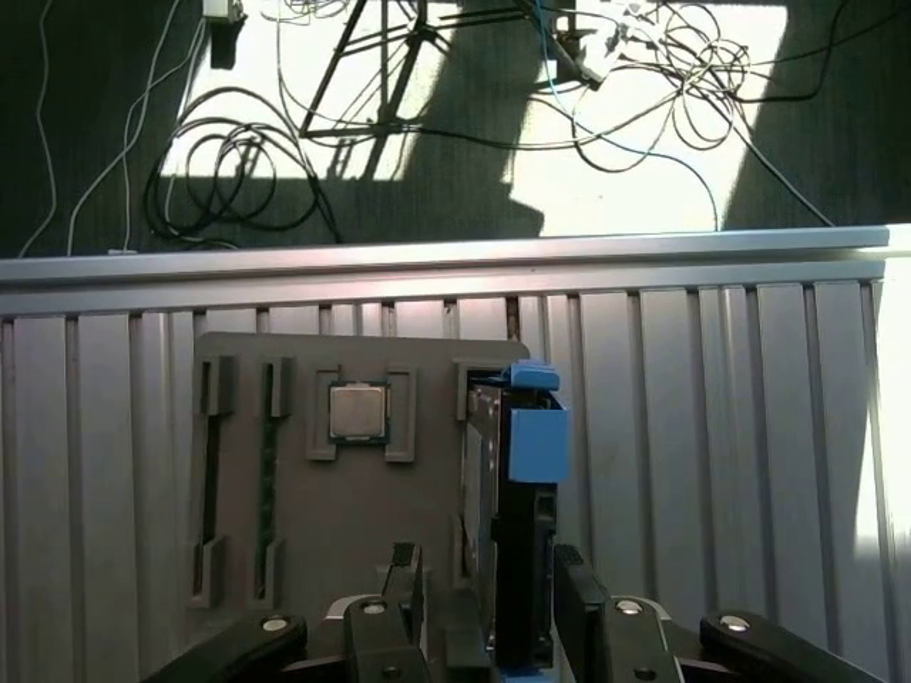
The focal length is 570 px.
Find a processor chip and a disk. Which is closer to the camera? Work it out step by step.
Processor chip: pixel (359, 413), depth ~ 33.7 cm
Disk: pixel (515, 498), depth ~ 20.3 cm
Depths: 20.3 < 33.7
Answer: disk
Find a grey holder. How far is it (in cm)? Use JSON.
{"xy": [357, 498], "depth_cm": 34.5}
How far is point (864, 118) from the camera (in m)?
1.24
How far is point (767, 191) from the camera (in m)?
1.24
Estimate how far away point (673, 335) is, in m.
0.37
